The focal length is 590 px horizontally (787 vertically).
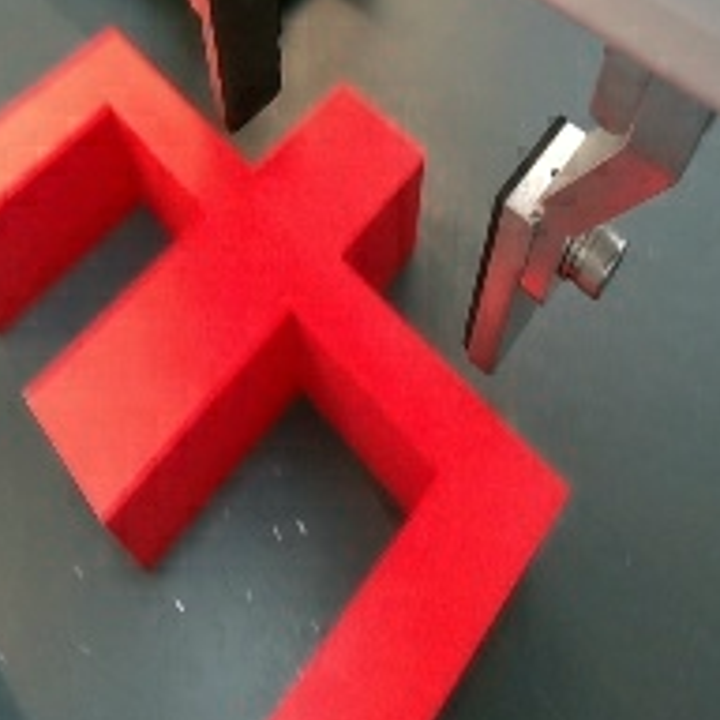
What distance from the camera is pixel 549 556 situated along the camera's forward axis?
14.2 cm

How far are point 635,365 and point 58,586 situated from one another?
154mm

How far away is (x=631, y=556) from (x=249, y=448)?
0.311ft

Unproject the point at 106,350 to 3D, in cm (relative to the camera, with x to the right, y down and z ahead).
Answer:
(-5.7, -0.2, 12.8)

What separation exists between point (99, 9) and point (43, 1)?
2.4cm

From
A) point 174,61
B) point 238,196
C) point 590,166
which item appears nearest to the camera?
point 590,166

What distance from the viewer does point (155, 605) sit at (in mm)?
137

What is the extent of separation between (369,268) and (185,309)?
4.9 cm

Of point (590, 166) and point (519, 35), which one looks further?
point (519, 35)

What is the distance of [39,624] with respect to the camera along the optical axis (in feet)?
0.440

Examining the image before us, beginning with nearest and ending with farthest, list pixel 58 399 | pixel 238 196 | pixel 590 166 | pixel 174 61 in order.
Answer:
pixel 590 166 < pixel 58 399 < pixel 238 196 < pixel 174 61

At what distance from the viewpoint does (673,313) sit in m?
0.168

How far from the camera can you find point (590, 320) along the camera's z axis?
16.7 cm

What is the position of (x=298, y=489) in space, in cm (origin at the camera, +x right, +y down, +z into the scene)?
(-1.6, 2.4, 14.8)

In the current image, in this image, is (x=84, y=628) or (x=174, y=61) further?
(x=174, y=61)

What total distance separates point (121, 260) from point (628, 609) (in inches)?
6.00

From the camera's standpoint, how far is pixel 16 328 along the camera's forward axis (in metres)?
0.163

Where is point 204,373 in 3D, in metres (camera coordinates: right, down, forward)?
(-0.034, 0.002, 0.126)

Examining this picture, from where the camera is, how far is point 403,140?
0.151 metres

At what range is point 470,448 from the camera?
120 mm

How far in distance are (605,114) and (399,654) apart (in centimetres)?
7.9

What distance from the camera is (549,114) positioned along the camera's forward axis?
0.197 m
